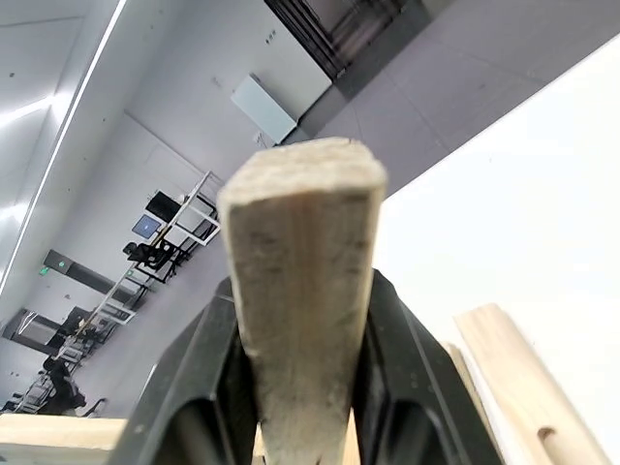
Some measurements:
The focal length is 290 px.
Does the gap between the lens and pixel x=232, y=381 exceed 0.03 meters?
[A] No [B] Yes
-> B
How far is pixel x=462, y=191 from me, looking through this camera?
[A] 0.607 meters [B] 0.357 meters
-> B
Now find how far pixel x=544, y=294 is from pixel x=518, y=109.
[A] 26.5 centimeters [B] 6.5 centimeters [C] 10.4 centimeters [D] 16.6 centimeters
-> A
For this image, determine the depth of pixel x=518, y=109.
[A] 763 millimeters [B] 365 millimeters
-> B
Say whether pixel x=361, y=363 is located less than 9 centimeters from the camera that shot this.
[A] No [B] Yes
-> B
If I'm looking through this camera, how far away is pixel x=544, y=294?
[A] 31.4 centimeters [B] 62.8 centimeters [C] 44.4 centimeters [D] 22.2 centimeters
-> D
